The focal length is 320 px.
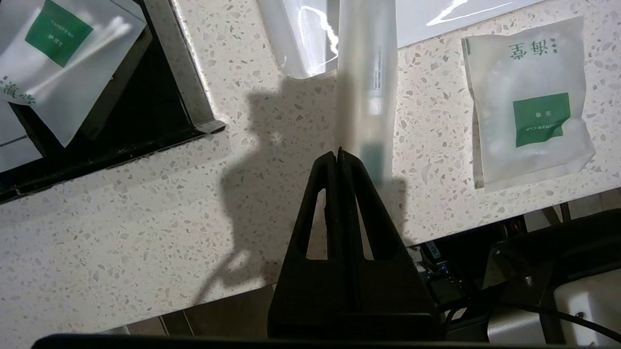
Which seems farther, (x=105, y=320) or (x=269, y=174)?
(x=105, y=320)

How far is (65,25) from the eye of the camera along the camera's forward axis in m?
0.18

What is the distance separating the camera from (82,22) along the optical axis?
17.6cm

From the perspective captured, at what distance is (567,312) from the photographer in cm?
30.5

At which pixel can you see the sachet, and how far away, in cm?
(528, 103), 17.9 cm

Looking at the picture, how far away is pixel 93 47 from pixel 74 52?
0.43 inches

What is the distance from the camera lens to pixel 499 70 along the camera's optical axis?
0.18 m

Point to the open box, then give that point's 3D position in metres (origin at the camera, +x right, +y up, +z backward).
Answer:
(189, 92), at (-0.068, 0.048, -0.176)

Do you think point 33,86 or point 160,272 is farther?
point 160,272

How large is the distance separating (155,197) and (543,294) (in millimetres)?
367

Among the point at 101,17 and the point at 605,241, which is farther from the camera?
the point at 605,241

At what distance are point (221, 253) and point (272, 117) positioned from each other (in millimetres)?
103

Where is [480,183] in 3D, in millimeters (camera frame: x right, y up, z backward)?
(113, -3, -209)

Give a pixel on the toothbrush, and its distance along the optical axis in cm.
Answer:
(367, 82), 18.7 cm

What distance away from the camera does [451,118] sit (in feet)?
0.66

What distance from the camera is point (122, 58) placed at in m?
0.18

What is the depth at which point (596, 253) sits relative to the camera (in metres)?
0.34

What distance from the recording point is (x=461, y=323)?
31.1 cm

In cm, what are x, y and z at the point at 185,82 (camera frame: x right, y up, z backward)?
(-6.9, 5.3, -17.2)

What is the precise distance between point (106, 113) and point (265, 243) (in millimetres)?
135
